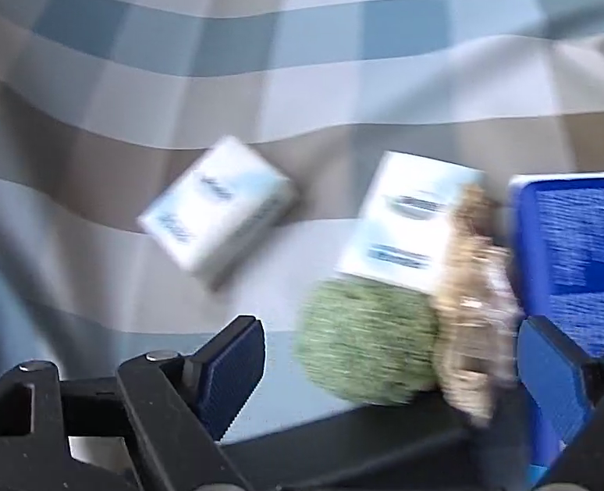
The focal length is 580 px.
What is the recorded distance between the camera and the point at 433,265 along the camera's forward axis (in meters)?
0.254

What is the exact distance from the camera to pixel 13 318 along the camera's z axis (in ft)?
0.905

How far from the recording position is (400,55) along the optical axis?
1.161ft

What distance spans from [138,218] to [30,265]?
7.5cm

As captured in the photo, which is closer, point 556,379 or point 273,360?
point 556,379

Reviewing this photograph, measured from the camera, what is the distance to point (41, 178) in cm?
31.7

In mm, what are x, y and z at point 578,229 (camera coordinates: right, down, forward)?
(107, -5, 209)

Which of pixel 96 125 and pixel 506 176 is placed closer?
pixel 506 176

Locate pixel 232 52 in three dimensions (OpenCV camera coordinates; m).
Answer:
(-0.051, -0.134, 0.393)

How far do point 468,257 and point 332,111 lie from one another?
0.499 ft

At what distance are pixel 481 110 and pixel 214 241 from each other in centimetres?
16.8

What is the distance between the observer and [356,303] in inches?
9.21

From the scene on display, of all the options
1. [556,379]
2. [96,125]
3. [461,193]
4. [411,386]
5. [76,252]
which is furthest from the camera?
[96,125]

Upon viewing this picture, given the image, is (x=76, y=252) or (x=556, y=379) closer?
(x=556, y=379)

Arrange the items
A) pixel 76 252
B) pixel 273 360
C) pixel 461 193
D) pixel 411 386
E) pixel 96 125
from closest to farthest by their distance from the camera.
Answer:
pixel 411 386, pixel 461 193, pixel 273 360, pixel 76 252, pixel 96 125

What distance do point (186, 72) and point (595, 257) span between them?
299mm

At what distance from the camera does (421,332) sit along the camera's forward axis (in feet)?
0.738

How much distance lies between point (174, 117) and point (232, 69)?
2.07 inches

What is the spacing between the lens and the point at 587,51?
1.030ft

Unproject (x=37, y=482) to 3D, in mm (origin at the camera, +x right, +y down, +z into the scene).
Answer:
(-35, 31, 66)

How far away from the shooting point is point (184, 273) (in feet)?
1.052

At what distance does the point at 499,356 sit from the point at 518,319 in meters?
0.018

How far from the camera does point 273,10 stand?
406mm
